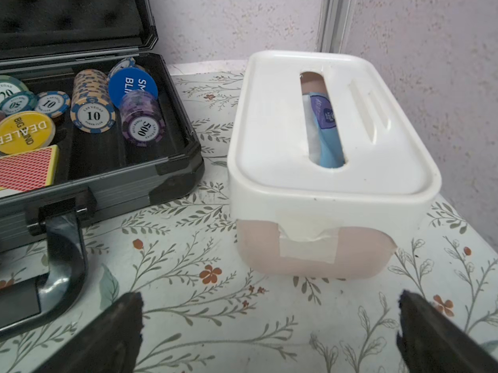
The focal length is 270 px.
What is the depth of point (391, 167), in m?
0.161
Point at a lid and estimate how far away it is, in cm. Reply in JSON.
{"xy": [389, 167], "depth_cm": 16.0}
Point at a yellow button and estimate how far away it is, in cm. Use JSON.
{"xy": [25, 132], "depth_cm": 25.2}
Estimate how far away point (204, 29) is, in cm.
44.0
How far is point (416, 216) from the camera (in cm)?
14.3
